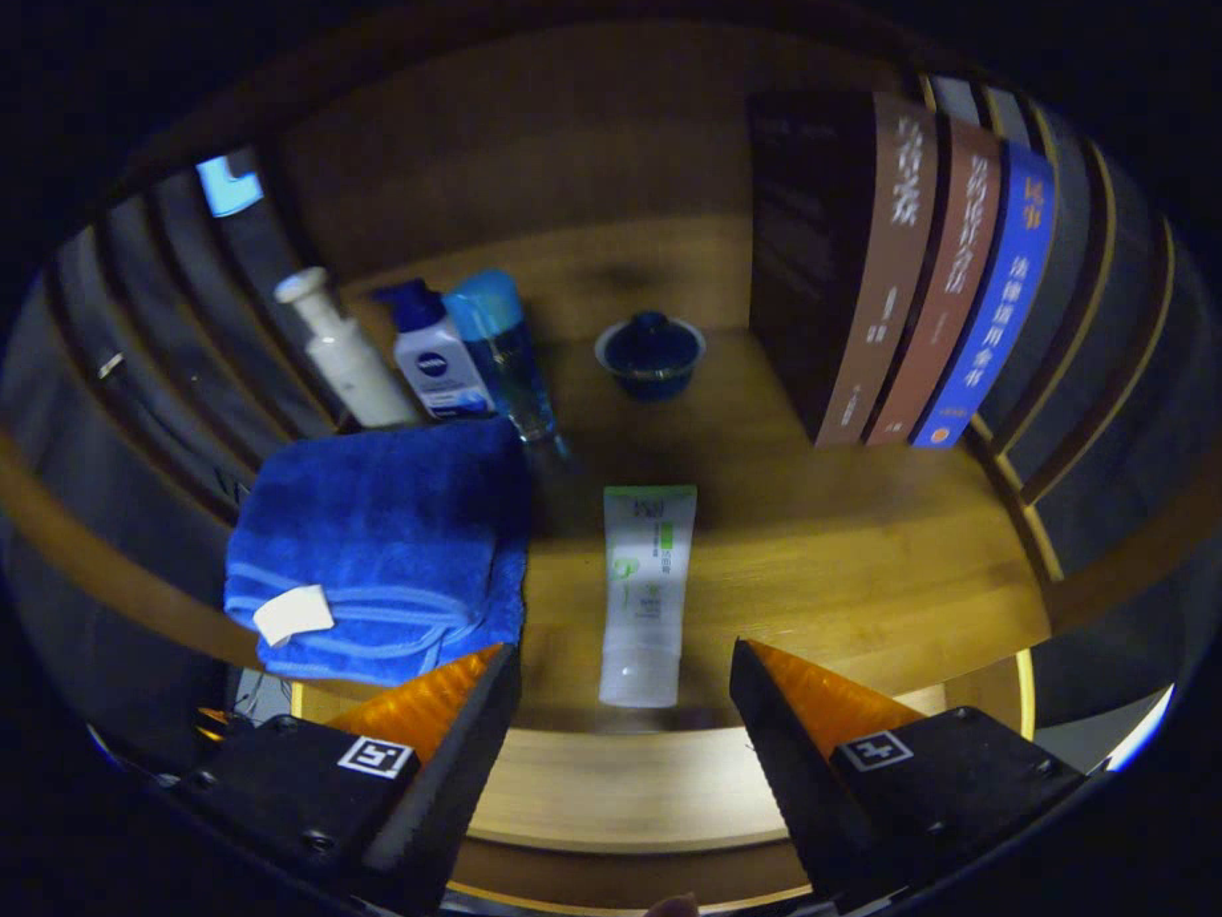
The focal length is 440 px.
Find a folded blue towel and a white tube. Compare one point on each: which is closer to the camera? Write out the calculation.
Folded blue towel: at (376, 549), depth ≈ 18.8 cm
White tube: at (643, 593), depth ≈ 22.0 cm
Depths: 18.8 < 22.0
Closer: folded blue towel
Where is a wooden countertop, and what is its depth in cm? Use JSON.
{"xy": [830, 558], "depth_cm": 22.6}
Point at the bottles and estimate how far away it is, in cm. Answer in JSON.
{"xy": [431, 356], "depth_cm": 26.2}
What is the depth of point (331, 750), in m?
0.06
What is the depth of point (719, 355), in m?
0.35
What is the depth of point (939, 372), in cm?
20.6
